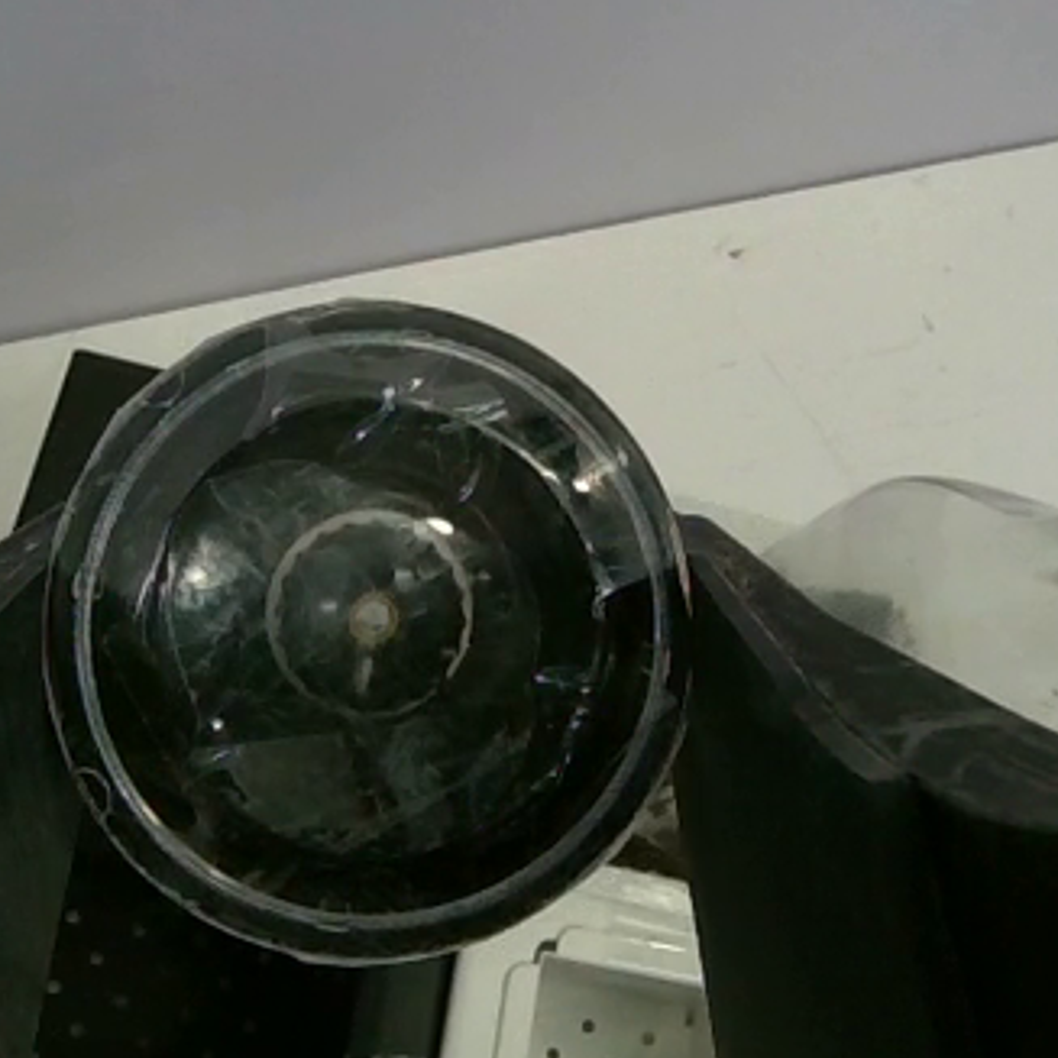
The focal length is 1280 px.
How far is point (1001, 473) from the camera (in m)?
0.472
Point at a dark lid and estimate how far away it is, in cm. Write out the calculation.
Pixel: (370, 577)
Endpoints: (367, 305), (367, 959)
Span in the image = 959 - 305 = 654 px
Physical span ≈ 6.0 cm
Depth = focal length × physical span / span in the image = 1280 × 6.0 / 654 = 11.7 cm
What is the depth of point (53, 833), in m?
0.123
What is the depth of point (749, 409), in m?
0.463
